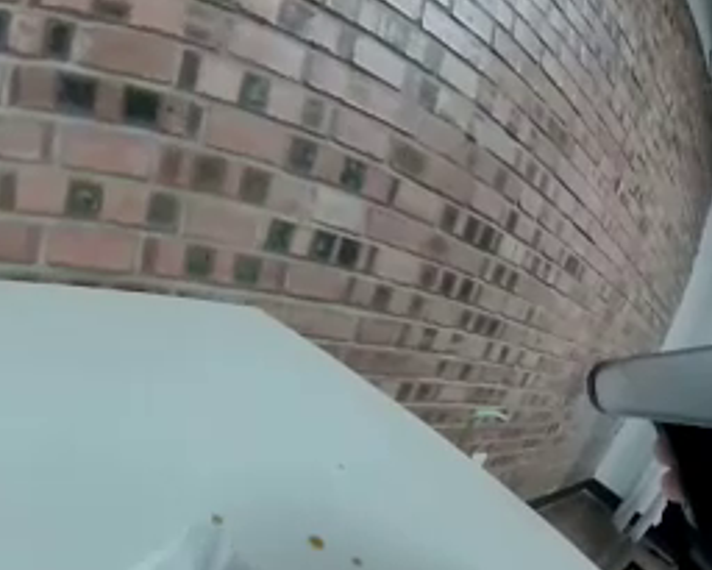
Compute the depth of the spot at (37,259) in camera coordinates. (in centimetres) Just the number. 41.5
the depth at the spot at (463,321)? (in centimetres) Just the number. 102.7
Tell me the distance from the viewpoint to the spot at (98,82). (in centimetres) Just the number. 42.9
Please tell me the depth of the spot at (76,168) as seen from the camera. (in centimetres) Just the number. 42.9
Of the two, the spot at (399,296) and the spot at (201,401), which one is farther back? spot at (399,296)
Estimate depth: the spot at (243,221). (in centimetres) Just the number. 59.7
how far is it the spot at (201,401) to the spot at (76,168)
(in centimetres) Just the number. 34.9
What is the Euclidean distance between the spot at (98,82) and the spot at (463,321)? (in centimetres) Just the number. 85.1
